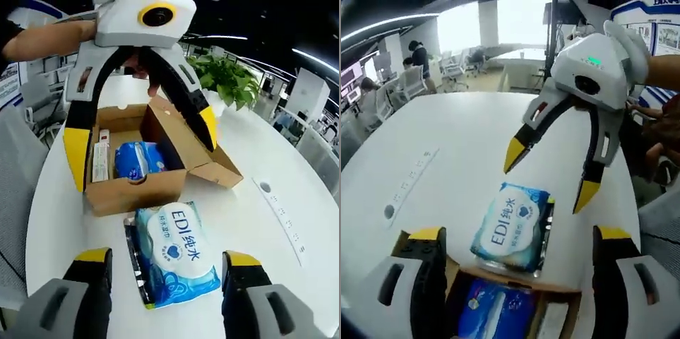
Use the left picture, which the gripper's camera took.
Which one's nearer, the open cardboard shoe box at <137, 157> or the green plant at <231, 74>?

open cardboard shoe box

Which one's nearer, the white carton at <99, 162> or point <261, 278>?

point <261, 278>

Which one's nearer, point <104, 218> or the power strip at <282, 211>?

point <104, 218>

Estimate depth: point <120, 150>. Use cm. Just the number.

30.2

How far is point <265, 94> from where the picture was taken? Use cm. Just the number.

467.7

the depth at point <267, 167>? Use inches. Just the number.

17.4

